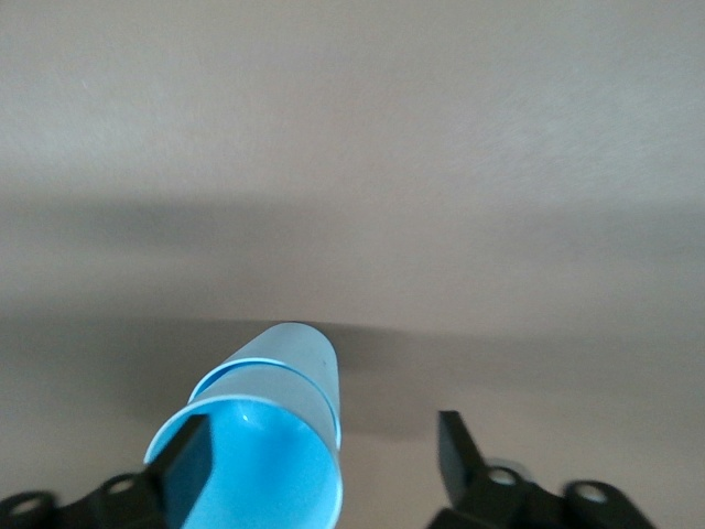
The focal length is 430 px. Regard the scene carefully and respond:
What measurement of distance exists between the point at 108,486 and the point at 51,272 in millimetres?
231

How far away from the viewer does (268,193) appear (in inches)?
10.25

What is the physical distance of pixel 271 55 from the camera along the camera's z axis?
0.244 m

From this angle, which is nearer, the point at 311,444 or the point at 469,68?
the point at 311,444

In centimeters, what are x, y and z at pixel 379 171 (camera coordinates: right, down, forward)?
(1.4, -5.6, 25.3)

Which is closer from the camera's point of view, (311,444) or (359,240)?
(311,444)

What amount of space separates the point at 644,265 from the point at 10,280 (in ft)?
1.334

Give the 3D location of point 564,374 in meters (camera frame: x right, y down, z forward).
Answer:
(0.134, 0.069, 0.271)

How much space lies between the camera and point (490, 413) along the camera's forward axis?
0.279 metres

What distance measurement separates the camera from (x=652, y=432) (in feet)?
0.901

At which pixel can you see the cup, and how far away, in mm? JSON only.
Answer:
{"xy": [281, 386], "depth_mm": 169}

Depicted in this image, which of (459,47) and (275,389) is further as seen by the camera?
(459,47)

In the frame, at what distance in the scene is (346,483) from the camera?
0.297 m

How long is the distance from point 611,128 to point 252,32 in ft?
0.695

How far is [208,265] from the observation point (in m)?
0.272

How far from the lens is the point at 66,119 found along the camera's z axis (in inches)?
10.23

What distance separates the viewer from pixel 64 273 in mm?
280

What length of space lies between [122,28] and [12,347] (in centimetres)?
22.6
